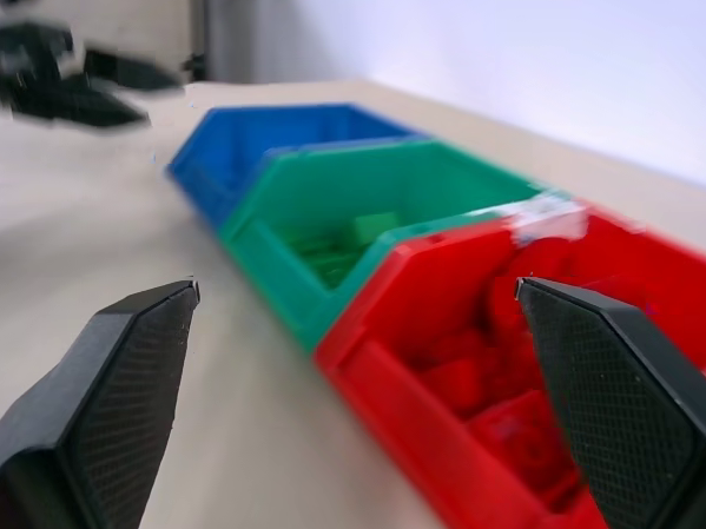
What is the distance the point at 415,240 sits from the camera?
0.212 metres

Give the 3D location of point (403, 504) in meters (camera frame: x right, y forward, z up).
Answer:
(0.020, 0.183, -0.094)

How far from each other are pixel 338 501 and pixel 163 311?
133 mm

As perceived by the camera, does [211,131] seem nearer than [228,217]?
No

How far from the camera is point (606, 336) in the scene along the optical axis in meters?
0.073

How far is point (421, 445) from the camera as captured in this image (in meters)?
0.177

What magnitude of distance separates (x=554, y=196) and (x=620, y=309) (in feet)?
0.758

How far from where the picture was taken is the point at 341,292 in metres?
0.218

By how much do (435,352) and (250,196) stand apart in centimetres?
14.6

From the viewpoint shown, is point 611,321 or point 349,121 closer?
point 611,321

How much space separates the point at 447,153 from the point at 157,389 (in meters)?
0.304

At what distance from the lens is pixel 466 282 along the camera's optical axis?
23.6 centimetres

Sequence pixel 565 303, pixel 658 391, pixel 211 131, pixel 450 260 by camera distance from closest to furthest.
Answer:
pixel 658 391 → pixel 565 303 → pixel 450 260 → pixel 211 131

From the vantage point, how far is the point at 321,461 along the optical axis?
7.68 inches

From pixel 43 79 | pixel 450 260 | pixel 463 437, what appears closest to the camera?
pixel 463 437

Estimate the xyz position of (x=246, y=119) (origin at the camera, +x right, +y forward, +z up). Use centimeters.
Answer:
(-8.8, 38.3, 12.1)

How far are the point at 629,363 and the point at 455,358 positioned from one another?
155 millimetres

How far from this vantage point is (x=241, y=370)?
0.234 m

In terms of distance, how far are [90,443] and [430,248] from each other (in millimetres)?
168

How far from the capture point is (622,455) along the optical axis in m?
0.069

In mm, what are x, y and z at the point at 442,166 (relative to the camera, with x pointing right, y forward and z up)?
(66, 348, 73)

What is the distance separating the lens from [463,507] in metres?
0.162

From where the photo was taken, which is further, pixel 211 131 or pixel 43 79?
pixel 211 131
